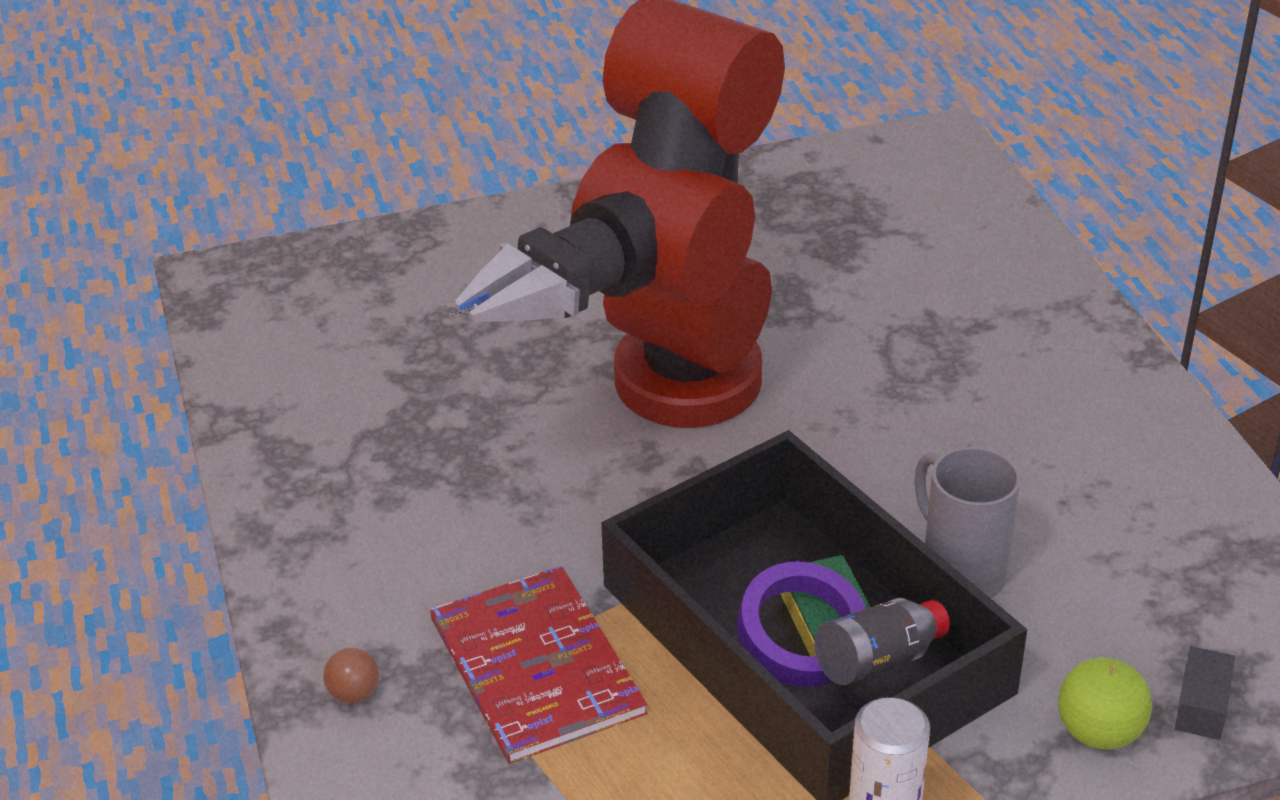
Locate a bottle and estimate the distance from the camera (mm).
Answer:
[878,638], 1553 mm

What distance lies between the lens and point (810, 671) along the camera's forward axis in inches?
62.45

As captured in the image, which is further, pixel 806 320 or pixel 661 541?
pixel 806 320

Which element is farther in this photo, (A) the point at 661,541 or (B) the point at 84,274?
(B) the point at 84,274

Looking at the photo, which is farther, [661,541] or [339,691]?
[661,541]

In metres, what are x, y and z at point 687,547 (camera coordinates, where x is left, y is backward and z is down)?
(-0.041, -1.763, 0.129)

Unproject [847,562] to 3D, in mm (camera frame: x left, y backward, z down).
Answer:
(-180, -1748, 141)

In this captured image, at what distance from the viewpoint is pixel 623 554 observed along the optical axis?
1675mm

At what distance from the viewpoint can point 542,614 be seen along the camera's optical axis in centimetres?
169.4

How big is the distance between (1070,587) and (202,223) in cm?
217.6

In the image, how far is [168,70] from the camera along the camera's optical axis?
3.931 metres

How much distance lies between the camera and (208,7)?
4123 millimetres

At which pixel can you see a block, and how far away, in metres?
(1205, 693), 1.588 metres

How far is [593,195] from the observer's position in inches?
66.29

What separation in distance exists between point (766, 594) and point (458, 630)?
0.260 m

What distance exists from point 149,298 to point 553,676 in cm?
191.2

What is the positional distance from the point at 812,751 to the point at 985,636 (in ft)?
0.630

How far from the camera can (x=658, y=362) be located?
189.3cm

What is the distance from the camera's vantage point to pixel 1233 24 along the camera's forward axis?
3994mm
